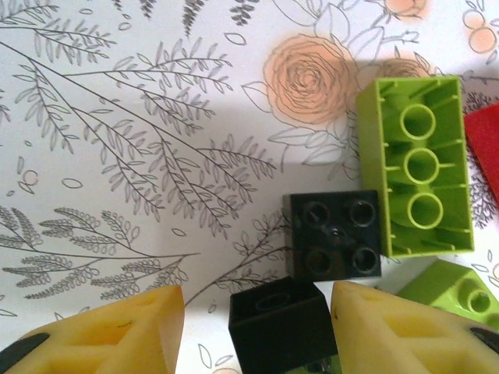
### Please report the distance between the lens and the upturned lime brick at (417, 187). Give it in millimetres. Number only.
112

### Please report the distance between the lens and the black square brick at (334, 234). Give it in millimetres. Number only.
107

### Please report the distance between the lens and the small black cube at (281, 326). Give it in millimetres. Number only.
94

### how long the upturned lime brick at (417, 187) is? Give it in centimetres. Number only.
6.3

